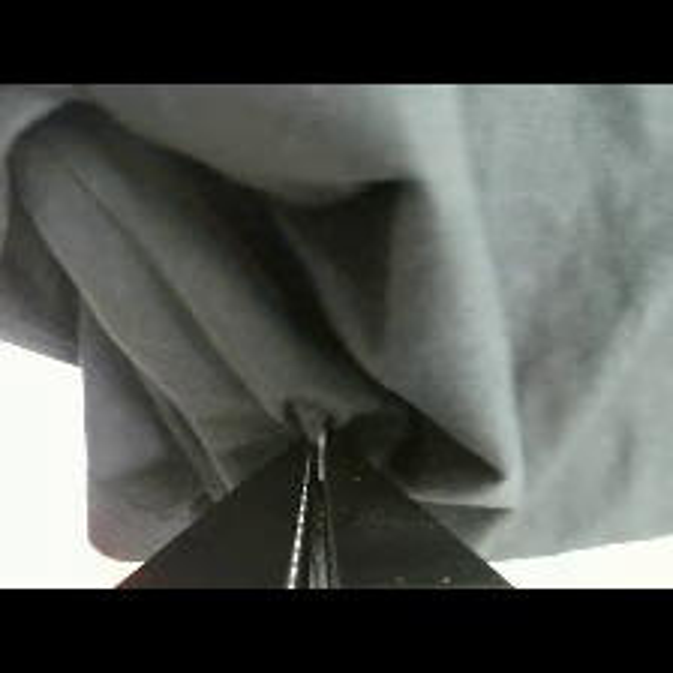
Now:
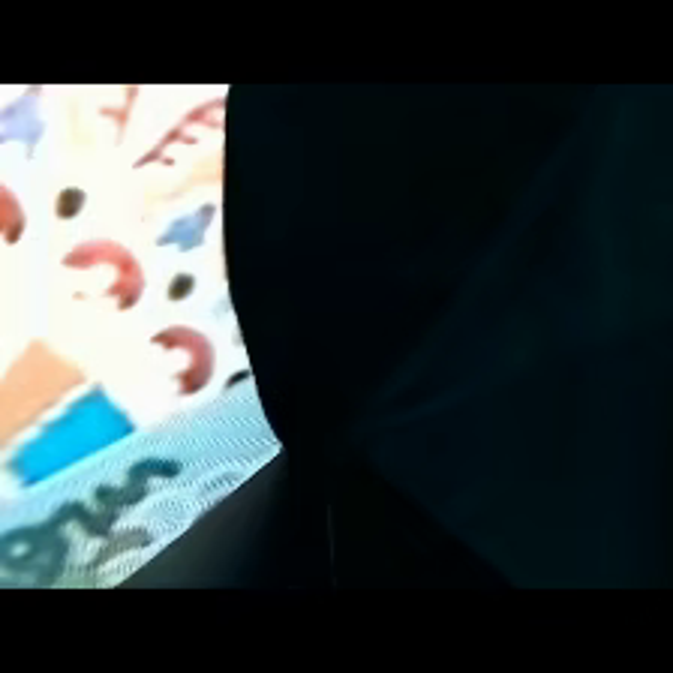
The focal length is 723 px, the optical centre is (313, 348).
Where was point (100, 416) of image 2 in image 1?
out of view
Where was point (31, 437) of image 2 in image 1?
out of view
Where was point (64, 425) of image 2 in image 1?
out of view
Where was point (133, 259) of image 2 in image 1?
out of view
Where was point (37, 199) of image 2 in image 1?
out of view
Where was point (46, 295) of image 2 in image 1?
out of view
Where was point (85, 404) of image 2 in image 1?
out of view
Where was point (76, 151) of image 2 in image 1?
out of view
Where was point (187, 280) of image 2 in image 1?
out of view
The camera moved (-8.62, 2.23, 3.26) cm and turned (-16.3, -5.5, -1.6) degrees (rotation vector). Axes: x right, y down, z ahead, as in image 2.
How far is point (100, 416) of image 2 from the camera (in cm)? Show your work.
Same point in image 1: out of view, so can't triangulate
Estimated depth ≈ 18.7 cm
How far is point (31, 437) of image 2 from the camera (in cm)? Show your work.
Same point in image 1: out of view, so can't triangulate
Estimated depth ≈ 18.3 cm
